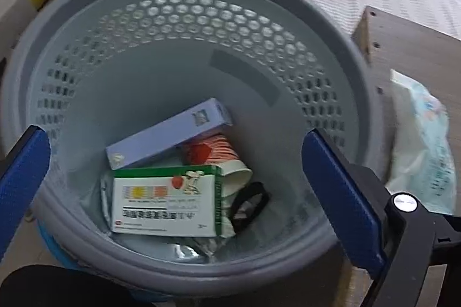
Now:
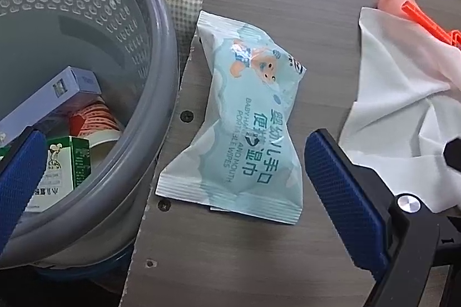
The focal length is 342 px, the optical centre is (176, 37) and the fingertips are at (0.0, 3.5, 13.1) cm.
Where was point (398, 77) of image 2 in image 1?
out of view
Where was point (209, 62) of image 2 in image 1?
[402, 108]
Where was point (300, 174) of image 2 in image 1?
[456, 188]
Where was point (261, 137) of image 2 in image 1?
[444, 162]
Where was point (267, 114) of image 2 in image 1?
[444, 147]
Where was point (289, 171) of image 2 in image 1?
[452, 186]
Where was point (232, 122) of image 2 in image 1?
[433, 151]
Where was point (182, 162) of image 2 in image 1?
[400, 180]
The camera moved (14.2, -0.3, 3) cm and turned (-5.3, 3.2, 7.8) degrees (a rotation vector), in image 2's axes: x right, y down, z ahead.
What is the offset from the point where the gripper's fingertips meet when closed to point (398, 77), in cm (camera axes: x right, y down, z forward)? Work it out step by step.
Match in image 1: out of view, so can't triangulate
Estimated depth ~ 19.7 cm
Right of the camera ~ 15.2 cm
Down from the camera ~ 2.7 cm
From the fingertips = (right, down, depth) - fingertips = (15.2, 2.7, 19.7) - (0.0, 3.5, 13.1) = (15.2, -0.8, 6.6) cm
Would closing now pinch that exact spot? no
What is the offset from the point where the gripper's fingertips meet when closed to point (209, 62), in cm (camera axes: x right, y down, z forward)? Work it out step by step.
Match in image 1: (402, 108)
Lens distortion: too large to triangulate
Estimated depth ~ 18.3 cm
Right of the camera = (x - centre x) * depth / focal length = (209 - 176) * 18.3 / 342 = 1.8 cm
Down from the camera = (y - centre y) * depth / focal length = (62 - 37) * 18.3 / 342 = 1.3 cm
From the fingertips = (right, down, depth) - fingertips = (1.8, 1.3, 18.3) - (0.0, 3.5, 13.1) = (1.8, -2.2, 5.2) cm
Would closing now pinch that exact spot? no
